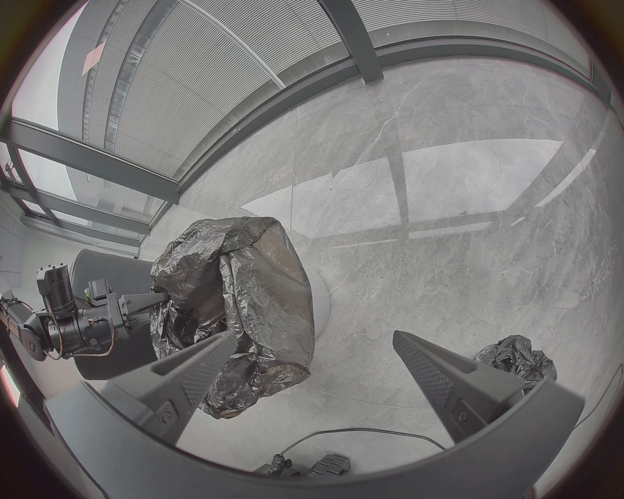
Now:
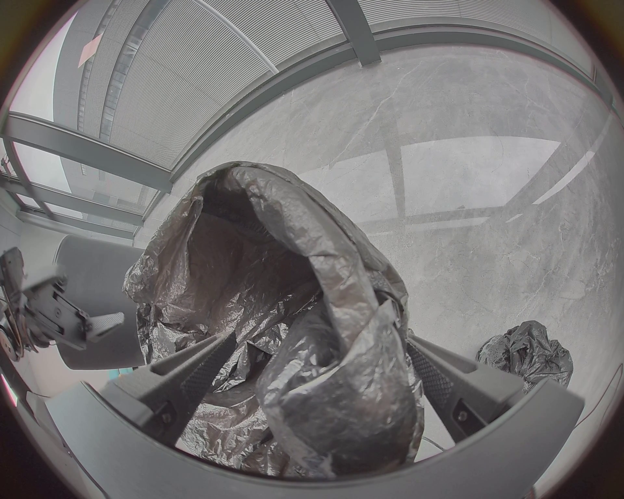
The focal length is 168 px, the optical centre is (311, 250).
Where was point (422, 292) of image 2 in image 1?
[423, 306]
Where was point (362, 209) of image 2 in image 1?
[368, 229]
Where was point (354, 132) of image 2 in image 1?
[360, 154]
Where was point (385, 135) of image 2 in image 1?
[389, 157]
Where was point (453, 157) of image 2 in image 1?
[453, 179]
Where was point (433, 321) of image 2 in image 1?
[433, 332]
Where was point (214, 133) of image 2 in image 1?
[221, 147]
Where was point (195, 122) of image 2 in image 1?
[203, 136]
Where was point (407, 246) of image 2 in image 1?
[409, 264]
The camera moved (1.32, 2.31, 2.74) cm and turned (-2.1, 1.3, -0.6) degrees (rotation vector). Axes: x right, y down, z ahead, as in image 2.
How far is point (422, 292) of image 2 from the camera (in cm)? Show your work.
Match in image 1: (423, 306)
Lens distortion: too large to triangulate
Depth ≈ 22.5 cm
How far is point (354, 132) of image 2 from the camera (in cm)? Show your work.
Match in image 1: (360, 154)
Lens distortion: too large to triangulate
Depth ≈ 31.8 cm
